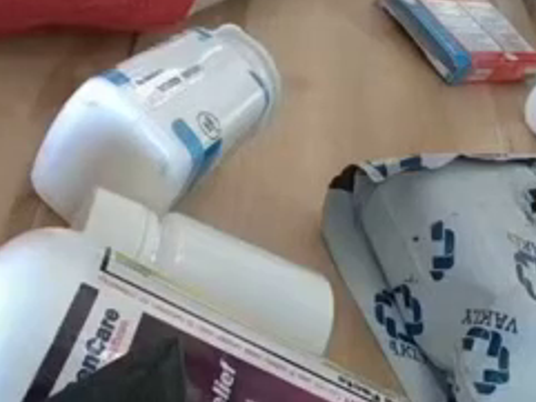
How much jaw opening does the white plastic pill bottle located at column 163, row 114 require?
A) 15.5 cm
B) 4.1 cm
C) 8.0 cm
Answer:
B)
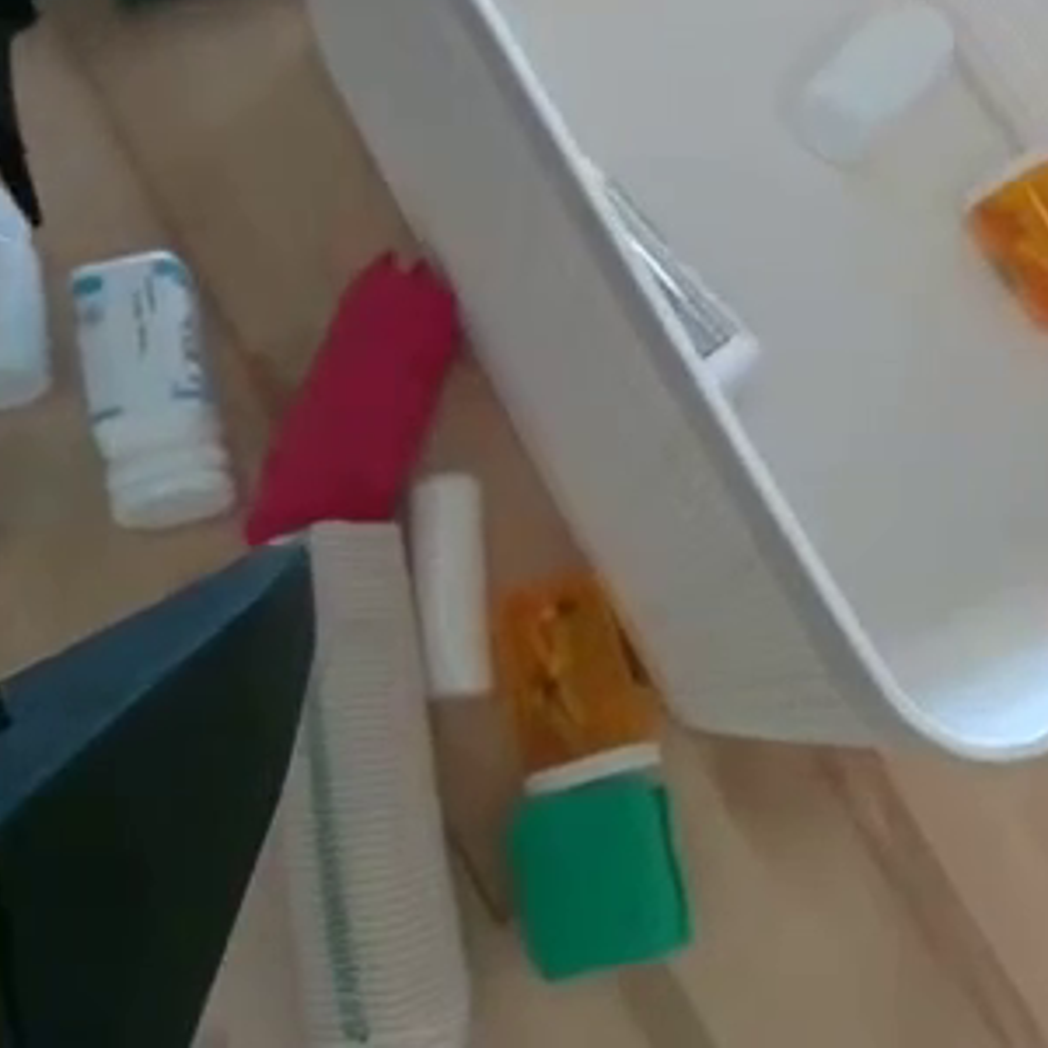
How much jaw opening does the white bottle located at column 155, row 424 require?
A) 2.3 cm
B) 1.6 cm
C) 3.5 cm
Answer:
C)
